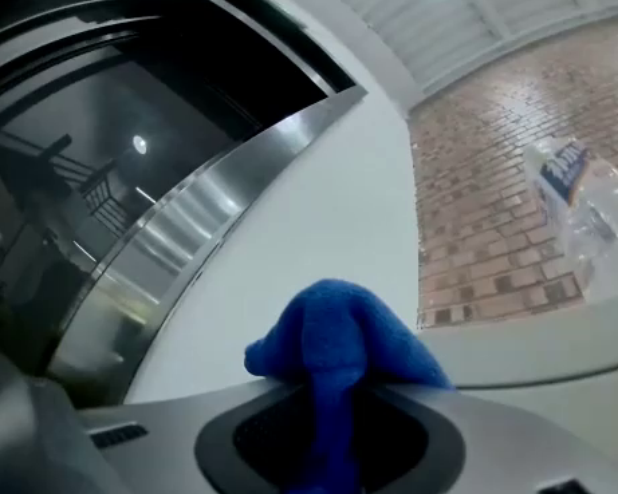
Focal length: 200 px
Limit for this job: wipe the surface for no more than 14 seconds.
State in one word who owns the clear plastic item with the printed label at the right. Unknown
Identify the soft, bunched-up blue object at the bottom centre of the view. It looks like a blue cloth.
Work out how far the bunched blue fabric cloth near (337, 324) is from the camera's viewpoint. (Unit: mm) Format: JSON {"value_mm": 85}
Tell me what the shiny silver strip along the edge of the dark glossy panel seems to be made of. It seems to be made of brushed metal, such as stainless steel.
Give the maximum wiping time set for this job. 14 seconds
